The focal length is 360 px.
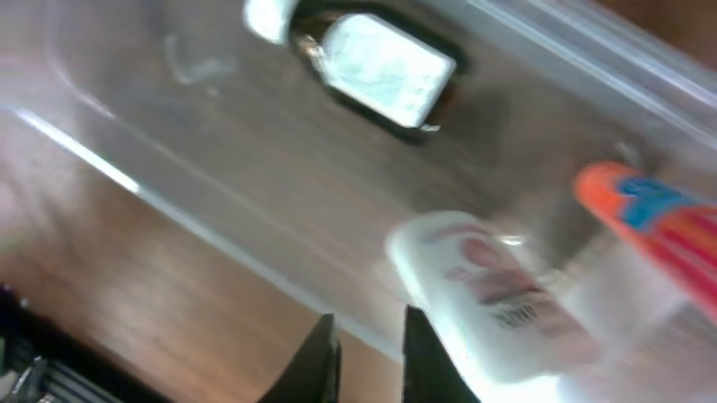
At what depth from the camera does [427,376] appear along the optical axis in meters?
0.063

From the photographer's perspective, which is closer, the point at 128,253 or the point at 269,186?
the point at 269,186

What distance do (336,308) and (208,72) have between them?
186 mm

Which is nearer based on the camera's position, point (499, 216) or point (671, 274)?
point (671, 274)

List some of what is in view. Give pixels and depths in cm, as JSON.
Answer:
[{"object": "bottle", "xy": [381, 67], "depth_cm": 17.4}, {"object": "tube", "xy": [492, 297], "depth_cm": 15.2}]

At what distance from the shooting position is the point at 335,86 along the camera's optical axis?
0.598 ft

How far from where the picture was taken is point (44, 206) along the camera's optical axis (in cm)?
31.0

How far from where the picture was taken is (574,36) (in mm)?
181

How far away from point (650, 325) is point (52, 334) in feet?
1.660

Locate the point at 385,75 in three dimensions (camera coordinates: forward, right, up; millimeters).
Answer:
(175, 15, 60)

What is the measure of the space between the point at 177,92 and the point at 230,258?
0.125 m

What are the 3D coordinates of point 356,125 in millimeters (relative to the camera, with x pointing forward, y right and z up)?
(222, 1, 45)

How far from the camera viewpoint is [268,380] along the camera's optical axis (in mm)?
311

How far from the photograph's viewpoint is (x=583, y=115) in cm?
19.1

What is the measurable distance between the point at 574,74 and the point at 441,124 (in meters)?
0.071

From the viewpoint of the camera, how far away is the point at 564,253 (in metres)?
0.216

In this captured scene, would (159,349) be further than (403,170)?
Yes

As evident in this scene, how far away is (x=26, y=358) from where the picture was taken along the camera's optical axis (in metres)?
0.352
